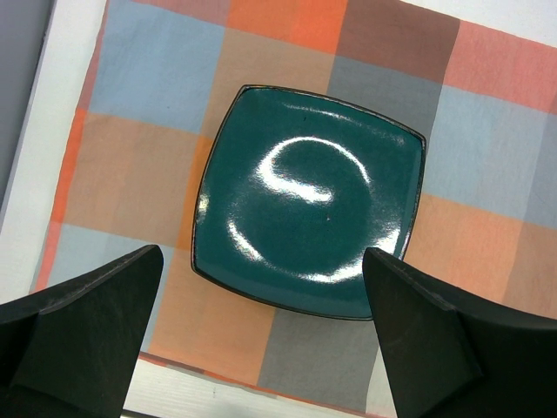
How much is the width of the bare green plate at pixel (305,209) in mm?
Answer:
186
